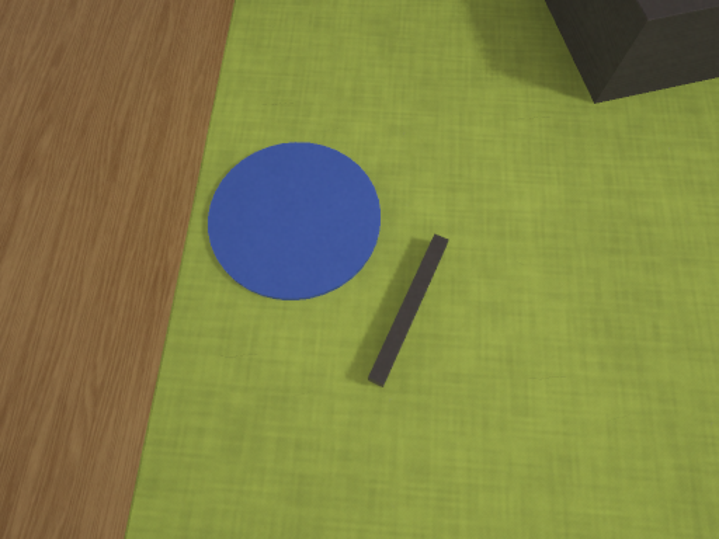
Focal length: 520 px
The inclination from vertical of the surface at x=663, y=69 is 0°.
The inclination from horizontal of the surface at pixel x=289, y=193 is 0°.
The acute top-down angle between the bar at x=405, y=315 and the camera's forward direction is 27°.
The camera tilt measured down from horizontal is 70°.
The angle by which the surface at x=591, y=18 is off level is 90°.
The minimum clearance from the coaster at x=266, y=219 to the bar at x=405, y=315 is 2.9 cm.
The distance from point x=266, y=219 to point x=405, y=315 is 10.2 cm.
